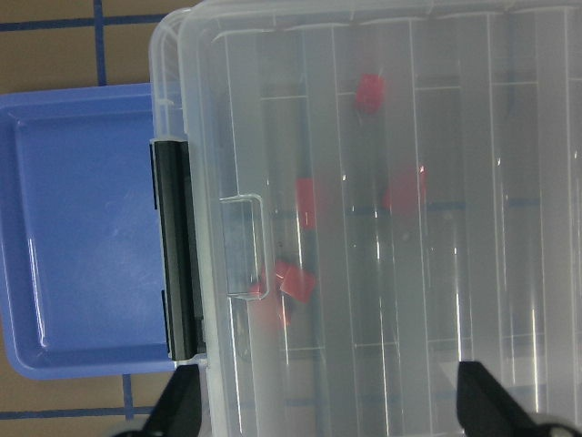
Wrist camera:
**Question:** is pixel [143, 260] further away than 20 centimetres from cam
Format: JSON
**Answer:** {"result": true}

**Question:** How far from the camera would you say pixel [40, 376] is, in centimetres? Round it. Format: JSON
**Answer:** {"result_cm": 49}

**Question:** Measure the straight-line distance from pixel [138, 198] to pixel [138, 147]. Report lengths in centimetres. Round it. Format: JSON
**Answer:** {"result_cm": 6}

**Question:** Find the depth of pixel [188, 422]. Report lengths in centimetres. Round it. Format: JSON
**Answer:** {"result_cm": 13}

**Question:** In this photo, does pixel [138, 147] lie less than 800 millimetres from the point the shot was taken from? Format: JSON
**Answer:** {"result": true}

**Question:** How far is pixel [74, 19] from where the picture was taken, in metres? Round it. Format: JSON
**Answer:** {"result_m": 0.49}

